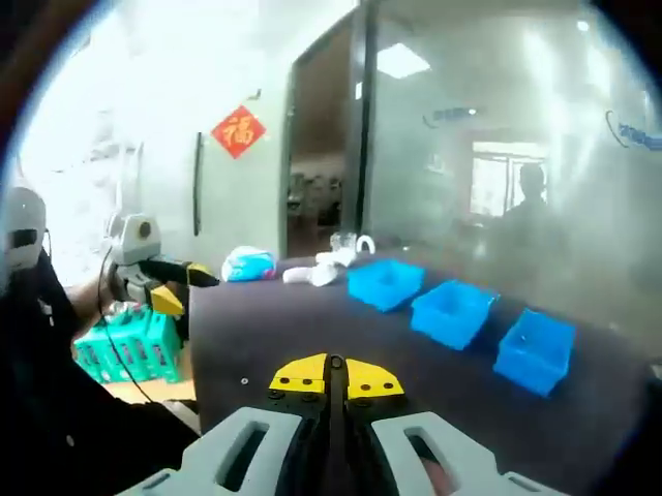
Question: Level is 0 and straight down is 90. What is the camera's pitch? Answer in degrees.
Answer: 14

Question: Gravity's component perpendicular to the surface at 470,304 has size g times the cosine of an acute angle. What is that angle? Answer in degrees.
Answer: 79

